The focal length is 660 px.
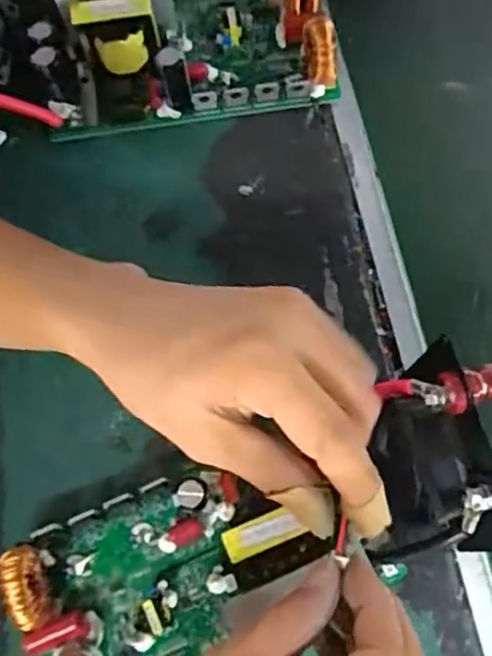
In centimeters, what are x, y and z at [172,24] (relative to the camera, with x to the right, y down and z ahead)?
(-4.8, -20.2, 45.5)

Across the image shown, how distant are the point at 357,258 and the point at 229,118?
128 millimetres

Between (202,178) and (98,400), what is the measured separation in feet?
0.52

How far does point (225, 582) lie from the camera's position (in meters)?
0.34

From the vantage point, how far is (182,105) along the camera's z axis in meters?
0.43

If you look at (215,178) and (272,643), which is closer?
(272,643)

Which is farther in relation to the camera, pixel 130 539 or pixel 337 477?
pixel 130 539

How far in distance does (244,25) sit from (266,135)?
0.252 ft

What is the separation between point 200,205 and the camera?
42.8 centimetres

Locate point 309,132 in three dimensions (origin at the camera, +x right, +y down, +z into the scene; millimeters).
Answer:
(42, -128, 441)

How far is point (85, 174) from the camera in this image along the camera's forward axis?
439mm

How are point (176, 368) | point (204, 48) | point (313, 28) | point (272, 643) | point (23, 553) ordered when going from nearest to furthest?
point (272, 643)
point (176, 368)
point (23, 553)
point (313, 28)
point (204, 48)

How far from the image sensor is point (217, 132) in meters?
0.44

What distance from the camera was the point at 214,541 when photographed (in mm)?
350

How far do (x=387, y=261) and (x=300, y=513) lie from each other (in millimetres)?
199

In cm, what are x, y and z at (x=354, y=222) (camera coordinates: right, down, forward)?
(6.9, -6.6, 41.7)

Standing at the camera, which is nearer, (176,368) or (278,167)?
(176,368)

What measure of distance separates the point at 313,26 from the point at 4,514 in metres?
0.34

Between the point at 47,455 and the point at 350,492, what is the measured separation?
20.2cm

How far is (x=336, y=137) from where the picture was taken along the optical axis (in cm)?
43.6

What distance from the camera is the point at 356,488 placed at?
0.24 metres

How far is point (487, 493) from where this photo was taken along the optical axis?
27.9 cm

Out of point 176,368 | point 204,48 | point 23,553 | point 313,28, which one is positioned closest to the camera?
point 176,368
